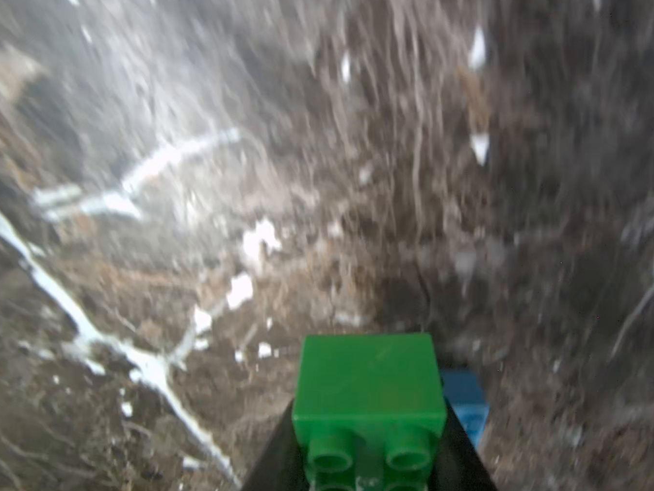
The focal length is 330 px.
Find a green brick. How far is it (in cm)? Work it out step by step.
Pixel: (368, 406)
Edge pixels: (293, 421), (445, 421)
Apparent size = 445 - 293 = 152 px
Physical size ≈ 3.1 cm
Depth = focal length × physical size / apparent size = 330 × 3.1 / 152 = 6.7 cm
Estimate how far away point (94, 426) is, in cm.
14.5
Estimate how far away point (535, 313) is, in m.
0.144
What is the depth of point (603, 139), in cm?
11.5
